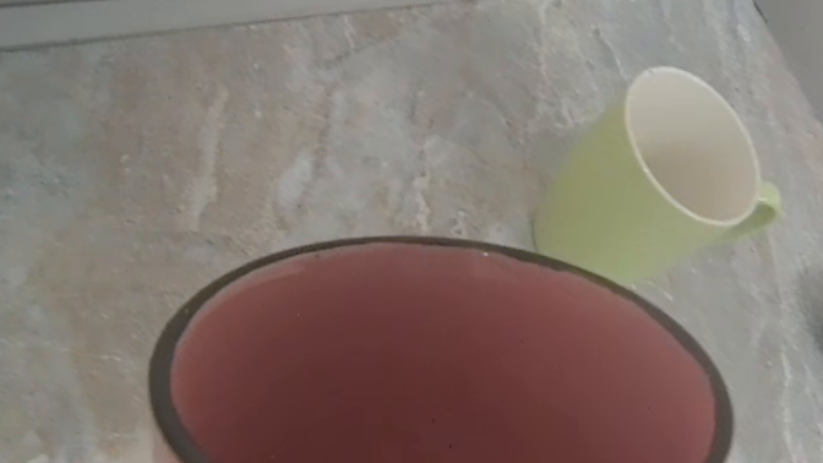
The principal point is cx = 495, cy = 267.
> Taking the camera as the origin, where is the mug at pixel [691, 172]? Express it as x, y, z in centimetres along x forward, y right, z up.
(42.4, 11.6, 6.8)
